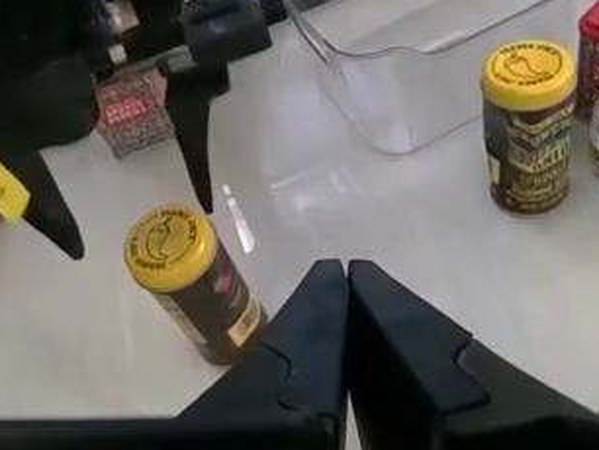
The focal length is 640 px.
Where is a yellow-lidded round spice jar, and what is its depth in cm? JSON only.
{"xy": [181, 265], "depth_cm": 32.6}
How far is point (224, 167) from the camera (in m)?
0.522
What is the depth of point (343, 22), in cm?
60.7
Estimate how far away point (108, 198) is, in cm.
53.4
